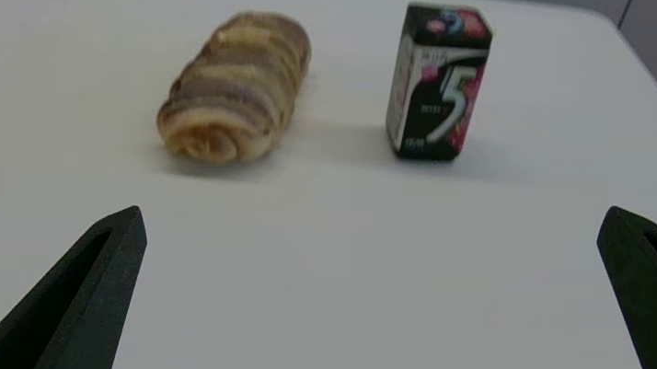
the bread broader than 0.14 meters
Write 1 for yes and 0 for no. 0
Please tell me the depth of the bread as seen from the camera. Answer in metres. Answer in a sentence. The range from the camera to the bread is 0.314 meters.
